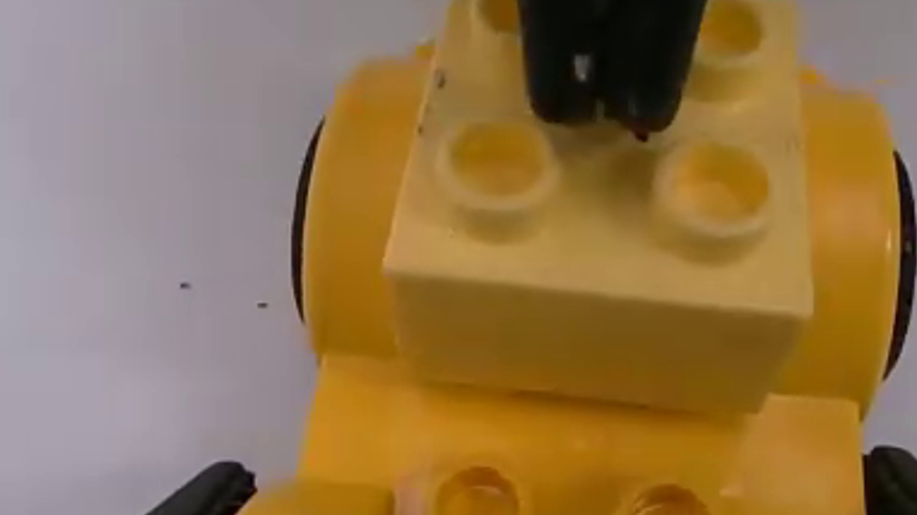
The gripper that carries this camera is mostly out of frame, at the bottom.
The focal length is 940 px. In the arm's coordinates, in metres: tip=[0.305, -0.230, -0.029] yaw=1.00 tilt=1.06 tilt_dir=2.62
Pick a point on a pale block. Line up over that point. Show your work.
Pale block: at (598, 328)
Spot straight below the gripper: (552, 511)
Error right in the image ~ 0.006 m
Error up in the image ~ 0.007 m
Image right, in the arm's axes = (cos(yaw), sin(yaw)) = (cos(1.00), sin(1.00)) = (0.540, 0.841)
Image up, in the arm's axes = (-sin(yaw), cos(yaw)) = (-0.841, 0.540)
Move = error right * image right + error up * image up = 0.006 * (0.540, 0.841) + 0.007 * (-0.841, 0.540) = (-0.003, 0.009) m
Target = tip + move = (0.305, -0.230) + (-0.003, 0.009) = (0.302, -0.221) m
Length of the move = sqrt((-0.003)**2 + 0.009**2) = 0.009 m
Lined up already (within 0.02 m)? 0.009 < 0.02, so yes
